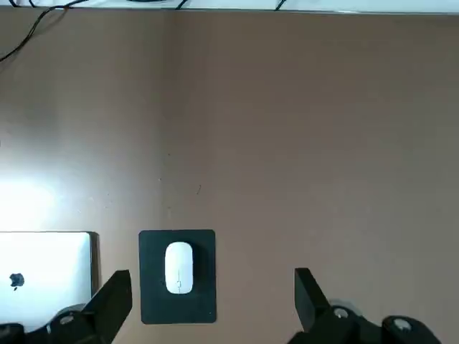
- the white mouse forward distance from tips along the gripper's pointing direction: 395 millimetres
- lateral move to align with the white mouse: 97 millimetres to the left
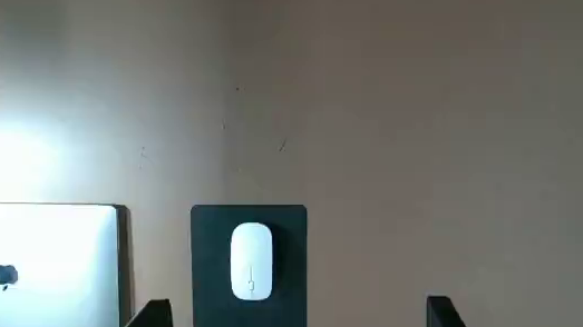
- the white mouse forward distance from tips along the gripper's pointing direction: 415 millimetres
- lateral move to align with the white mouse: 93 millimetres to the left
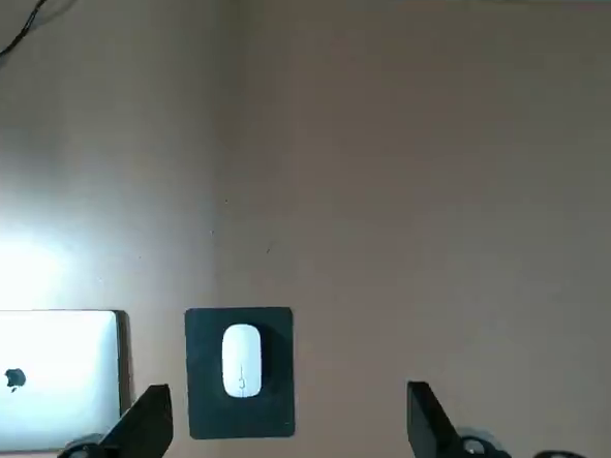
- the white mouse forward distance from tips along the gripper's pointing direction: 412 millimetres
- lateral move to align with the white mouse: 99 millimetres to the left
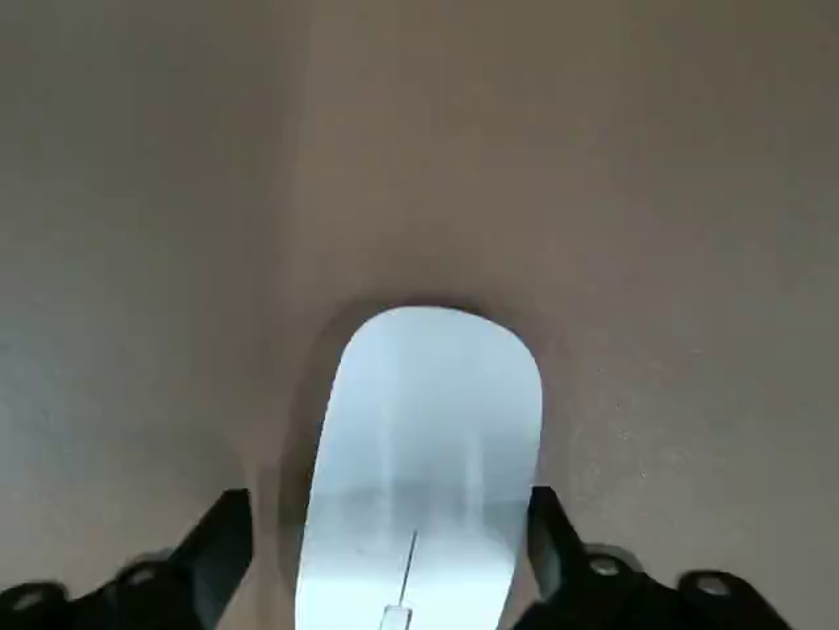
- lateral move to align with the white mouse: 11 millimetres to the right
